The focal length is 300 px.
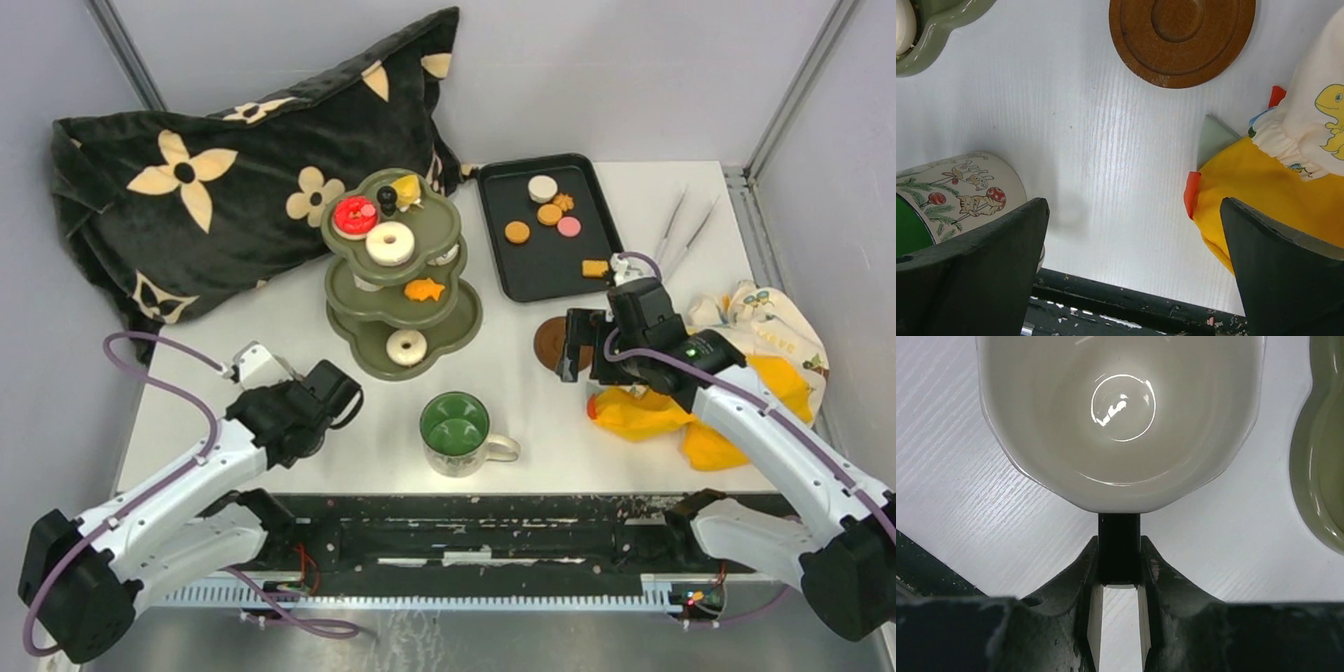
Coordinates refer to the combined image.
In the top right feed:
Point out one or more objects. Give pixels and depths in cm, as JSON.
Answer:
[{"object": "round brown saucer", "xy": [1182, 35], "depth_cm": 23.0}]

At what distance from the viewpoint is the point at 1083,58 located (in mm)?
265

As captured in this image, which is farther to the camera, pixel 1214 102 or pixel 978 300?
pixel 1214 102

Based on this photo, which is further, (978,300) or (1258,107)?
(1258,107)

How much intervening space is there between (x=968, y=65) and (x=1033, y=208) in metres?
0.237

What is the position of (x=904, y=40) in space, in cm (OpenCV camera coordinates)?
(-19.6, -11.7, 28.6)

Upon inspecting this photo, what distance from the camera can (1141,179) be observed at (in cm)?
27.8

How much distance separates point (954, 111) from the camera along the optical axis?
323mm

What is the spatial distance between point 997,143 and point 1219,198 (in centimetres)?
22.6

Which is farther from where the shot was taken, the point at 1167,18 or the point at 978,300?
the point at 1167,18

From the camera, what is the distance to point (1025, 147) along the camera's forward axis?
0.308m

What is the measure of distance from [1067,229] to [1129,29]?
20.0cm

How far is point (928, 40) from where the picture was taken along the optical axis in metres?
0.293

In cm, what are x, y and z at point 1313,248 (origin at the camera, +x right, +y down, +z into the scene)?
(5.4, 2.3, 8.1)

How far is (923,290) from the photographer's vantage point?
0.066m

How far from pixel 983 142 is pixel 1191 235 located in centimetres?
23.1

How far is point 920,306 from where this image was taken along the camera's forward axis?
0.065m

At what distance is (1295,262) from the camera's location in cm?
7.7
